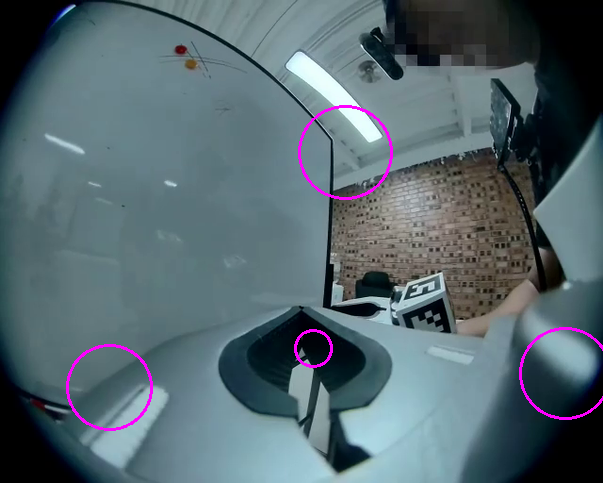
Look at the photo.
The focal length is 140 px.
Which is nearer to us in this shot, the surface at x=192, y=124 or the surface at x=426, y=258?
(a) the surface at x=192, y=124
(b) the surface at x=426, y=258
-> a
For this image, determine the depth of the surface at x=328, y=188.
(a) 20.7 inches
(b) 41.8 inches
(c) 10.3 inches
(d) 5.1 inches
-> a
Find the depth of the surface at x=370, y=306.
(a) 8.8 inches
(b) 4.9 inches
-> a
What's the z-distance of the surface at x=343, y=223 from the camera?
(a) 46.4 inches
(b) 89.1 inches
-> b
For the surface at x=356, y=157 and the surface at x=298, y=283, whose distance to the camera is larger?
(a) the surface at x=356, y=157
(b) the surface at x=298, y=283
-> a
